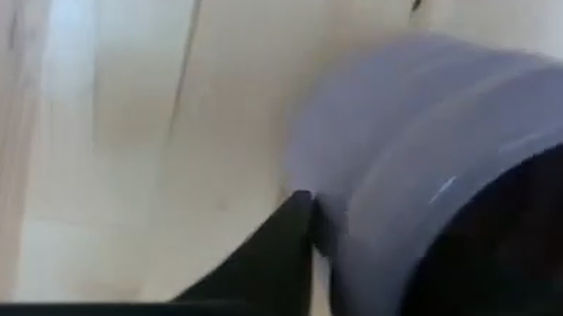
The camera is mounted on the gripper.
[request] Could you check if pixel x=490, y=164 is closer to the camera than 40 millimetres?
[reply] no
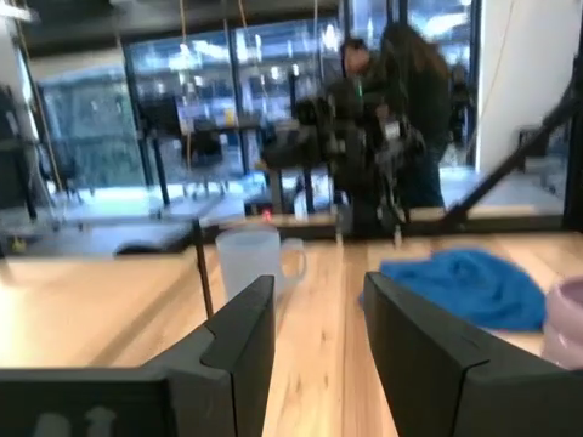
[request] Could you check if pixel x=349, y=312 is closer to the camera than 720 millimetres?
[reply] yes
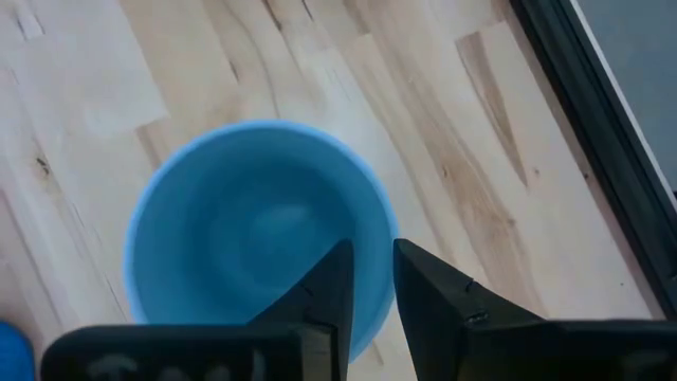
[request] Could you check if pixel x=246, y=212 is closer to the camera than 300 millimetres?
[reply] yes
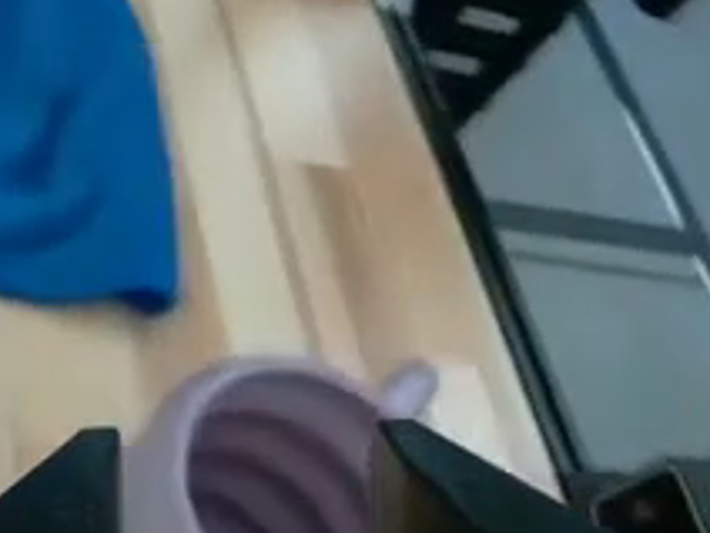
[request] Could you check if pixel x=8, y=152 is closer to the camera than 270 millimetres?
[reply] no
